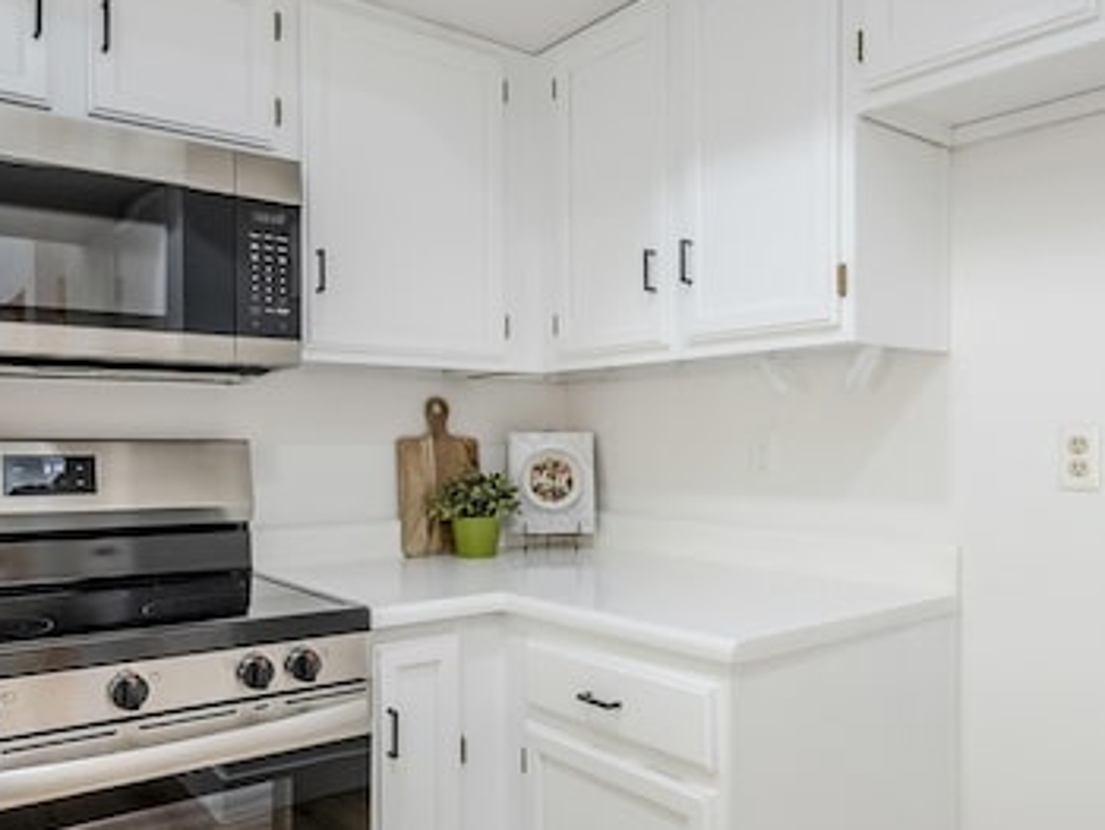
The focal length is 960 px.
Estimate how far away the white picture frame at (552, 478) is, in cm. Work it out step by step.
Endpoints: (552, 430), (552, 538)
Actual size: about 30.0 cm
Size in the image = 538 - 430 = 108 px
Distance = focal length * actual size / size in the image = 960 * 30.0 / 108 = 266.7 cm
